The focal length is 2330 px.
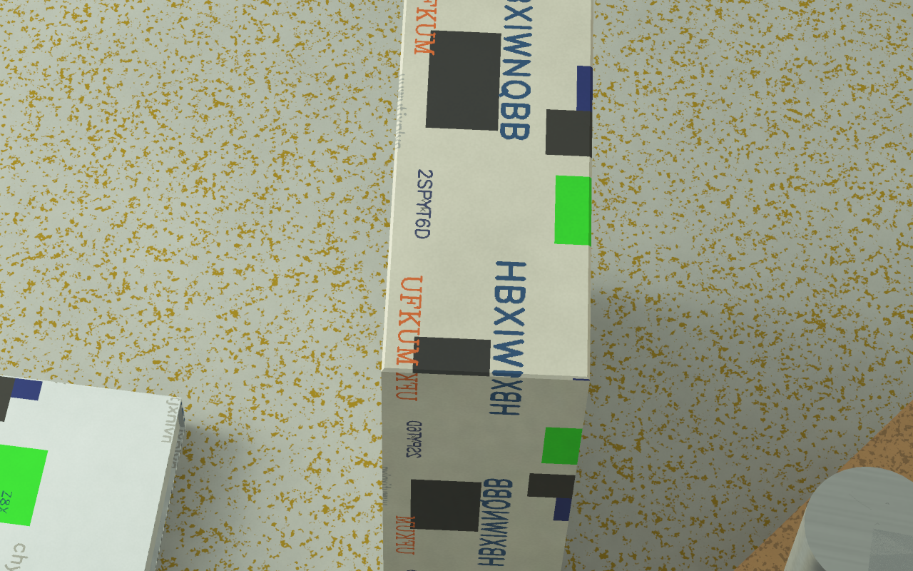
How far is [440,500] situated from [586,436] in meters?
0.260

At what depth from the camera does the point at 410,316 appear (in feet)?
2.072

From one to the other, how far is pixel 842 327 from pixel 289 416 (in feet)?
0.765

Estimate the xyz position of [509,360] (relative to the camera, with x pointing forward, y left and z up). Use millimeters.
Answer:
(625, -14, -20)

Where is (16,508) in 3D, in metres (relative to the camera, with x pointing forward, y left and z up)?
(0.896, 0.169, -0.086)

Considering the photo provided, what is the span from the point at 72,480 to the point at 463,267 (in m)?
0.314

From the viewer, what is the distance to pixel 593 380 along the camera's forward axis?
0.958m

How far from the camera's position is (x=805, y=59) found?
1.043 meters

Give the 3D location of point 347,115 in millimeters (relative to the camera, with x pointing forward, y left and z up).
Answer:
(1022, 48, 74)

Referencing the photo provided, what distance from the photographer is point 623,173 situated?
101.0 cm

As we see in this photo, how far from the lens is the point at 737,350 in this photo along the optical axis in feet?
3.171

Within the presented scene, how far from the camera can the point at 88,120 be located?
40.06 inches

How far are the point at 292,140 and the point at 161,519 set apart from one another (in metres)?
0.188

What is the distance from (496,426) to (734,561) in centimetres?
29.5

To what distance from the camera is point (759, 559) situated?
2.803ft

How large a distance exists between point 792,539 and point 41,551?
28.4cm

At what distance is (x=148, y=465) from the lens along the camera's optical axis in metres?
0.907

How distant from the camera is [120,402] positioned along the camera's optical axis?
921mm
